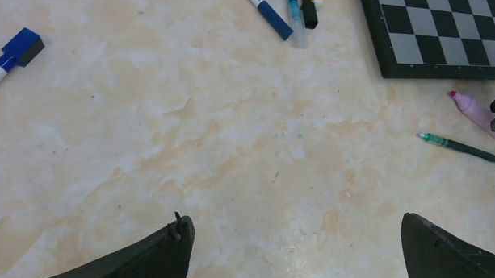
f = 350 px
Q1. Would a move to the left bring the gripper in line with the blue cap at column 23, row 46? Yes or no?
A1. Yes.

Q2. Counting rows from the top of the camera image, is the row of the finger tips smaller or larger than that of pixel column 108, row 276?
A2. Smaller.

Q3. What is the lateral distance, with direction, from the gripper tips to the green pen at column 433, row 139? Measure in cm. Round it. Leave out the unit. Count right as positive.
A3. 14

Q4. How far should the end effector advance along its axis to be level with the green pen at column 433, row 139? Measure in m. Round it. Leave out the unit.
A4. 0.19

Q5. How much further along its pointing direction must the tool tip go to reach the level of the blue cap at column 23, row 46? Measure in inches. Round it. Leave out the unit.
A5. 5

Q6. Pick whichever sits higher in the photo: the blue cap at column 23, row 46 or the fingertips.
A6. The blue cap at column 23, row 46.

